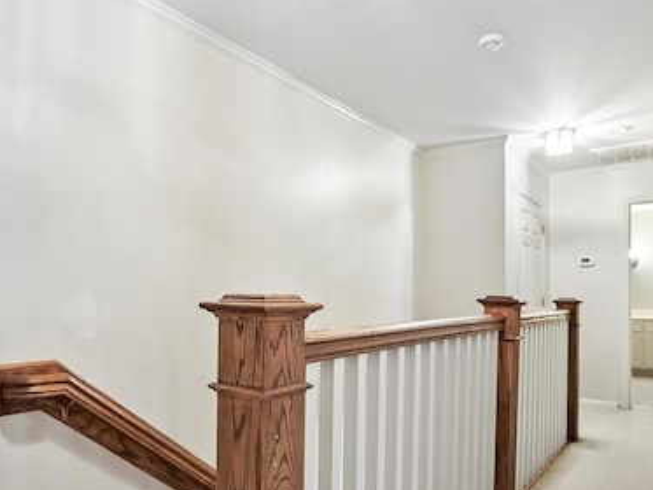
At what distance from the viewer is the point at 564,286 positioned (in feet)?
18.7

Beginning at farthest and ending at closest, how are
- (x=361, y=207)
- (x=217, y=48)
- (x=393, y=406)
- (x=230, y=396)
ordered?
(x=361, y=207), (x=217, y=48), (x=393, y=406), (x=230, y=396)

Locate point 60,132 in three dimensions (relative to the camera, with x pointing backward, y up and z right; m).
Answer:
(-1.99, 0.41, -0.99)

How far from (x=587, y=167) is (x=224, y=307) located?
5.40 metres

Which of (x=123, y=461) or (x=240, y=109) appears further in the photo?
(x=240, y=109)

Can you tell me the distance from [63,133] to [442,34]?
6.17 ft

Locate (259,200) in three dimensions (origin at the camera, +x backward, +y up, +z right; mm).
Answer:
(-3020, 235, -377)

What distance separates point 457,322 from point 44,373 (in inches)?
57.3

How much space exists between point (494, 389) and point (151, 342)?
1.48 m

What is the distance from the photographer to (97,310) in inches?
80.6

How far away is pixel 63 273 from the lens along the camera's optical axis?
1.94 meters

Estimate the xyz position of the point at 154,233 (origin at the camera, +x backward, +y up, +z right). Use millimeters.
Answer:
(-2339, 44, -755)

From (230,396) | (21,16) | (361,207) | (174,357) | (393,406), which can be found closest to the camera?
(230,396)

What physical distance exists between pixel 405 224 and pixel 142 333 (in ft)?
9.38

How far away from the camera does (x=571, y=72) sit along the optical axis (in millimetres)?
3393

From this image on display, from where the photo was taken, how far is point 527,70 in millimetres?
3343

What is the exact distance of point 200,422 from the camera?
8.15 ft

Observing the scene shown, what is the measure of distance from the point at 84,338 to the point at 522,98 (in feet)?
10.1

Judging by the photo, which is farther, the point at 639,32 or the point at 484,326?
the point at 639,32

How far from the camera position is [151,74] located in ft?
7.92

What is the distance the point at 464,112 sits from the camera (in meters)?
4.03

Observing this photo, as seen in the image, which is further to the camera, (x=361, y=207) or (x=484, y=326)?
(x=361, y=207)

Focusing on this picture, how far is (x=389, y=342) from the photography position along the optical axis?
148cm
